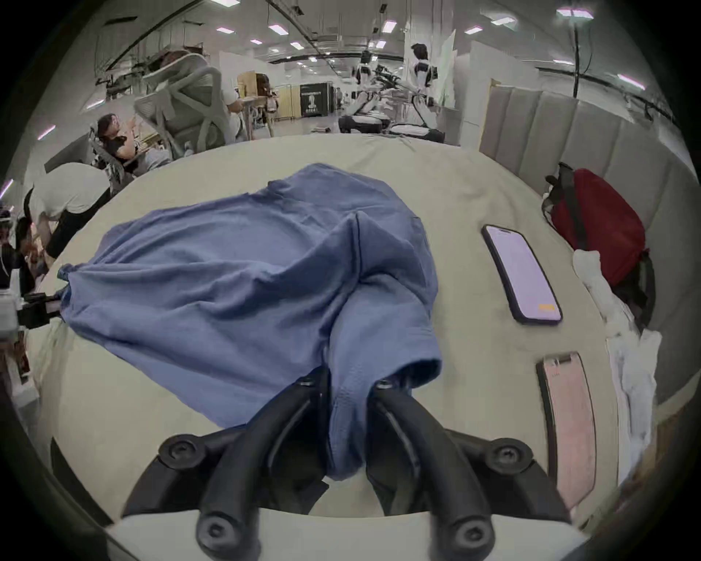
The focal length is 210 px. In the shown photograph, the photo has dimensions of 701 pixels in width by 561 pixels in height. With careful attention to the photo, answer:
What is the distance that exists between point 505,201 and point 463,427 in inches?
17.04

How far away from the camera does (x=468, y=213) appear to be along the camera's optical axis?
0.944ft

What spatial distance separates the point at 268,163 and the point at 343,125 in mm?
3178

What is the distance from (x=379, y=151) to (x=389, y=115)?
349.0 centimetres

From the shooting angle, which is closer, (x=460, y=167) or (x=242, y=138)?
(x=460, y=167)

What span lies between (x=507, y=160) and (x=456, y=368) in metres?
0.812

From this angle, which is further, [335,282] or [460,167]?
[460,167]

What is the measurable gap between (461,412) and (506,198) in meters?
0.447

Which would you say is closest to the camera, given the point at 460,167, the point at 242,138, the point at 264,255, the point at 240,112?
the point at 264,255

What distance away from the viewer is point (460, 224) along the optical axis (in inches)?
10.42

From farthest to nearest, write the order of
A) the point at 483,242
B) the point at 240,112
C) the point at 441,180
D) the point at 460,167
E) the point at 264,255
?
1. the point at 240,112
2. the point at 460,167
3. the point at 441,180
4. the point at 483,242
5. the point at 264,255

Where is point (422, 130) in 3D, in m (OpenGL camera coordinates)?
(0.880, 1.852, -2.024)

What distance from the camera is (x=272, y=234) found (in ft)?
0.713

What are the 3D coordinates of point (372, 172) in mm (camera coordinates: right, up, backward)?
(43, 217, -381)

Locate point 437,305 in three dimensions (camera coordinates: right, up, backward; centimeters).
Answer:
(7.8, -2.2, -17.6)

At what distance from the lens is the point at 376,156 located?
1.554ft

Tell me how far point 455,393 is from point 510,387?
0.181 ft

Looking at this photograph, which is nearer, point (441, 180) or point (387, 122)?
point (441, 180)

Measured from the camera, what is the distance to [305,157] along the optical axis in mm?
466

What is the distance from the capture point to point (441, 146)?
2.165 ft

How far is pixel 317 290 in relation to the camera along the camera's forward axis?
0.499ft

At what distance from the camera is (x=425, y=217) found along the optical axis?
27.2 centimetres

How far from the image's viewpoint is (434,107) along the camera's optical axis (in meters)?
1.949
